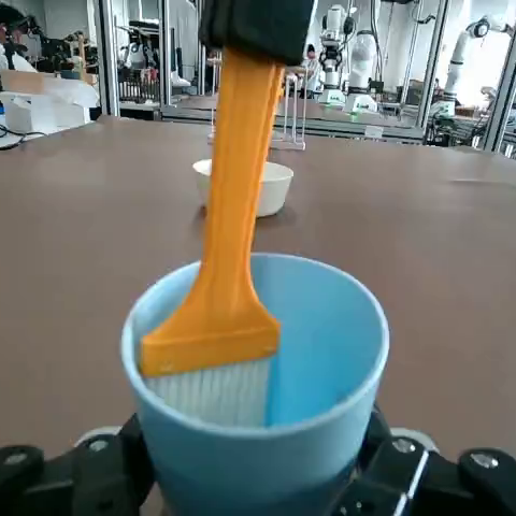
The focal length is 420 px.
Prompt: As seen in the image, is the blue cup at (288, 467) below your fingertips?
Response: yes

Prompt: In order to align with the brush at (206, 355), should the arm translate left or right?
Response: left

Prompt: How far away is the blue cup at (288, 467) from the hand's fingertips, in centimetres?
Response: 7.1

